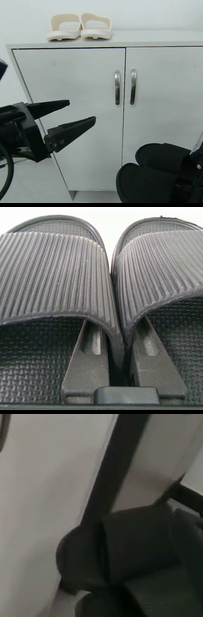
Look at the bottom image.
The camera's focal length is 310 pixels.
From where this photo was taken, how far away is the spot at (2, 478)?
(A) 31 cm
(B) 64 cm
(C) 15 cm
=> (A)
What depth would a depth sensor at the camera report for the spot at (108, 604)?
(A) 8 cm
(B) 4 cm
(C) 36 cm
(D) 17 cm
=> (C)
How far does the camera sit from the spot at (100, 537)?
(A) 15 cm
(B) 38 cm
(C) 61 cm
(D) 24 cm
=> (B)
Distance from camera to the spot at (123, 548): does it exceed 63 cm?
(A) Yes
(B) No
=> (B)
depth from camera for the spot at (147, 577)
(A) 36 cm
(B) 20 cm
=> (A)
